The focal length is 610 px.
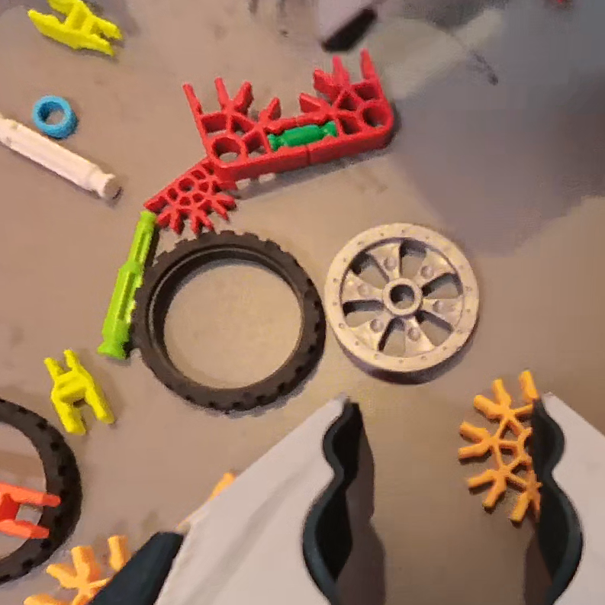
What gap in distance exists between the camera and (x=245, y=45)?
19.5cm

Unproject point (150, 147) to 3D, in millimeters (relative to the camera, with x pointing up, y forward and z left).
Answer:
(34, 187, 35)

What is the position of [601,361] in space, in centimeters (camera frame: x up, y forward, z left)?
(-1.5, 15.0, -7.8)

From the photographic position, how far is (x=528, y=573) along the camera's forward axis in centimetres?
13.3

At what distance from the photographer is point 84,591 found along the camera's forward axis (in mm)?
136

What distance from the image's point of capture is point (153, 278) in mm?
166

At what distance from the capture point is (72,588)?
147 mm

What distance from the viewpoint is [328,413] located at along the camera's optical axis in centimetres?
12.5

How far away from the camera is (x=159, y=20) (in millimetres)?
200

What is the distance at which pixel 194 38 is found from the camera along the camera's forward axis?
19.7 cm

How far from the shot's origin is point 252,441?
156 mm
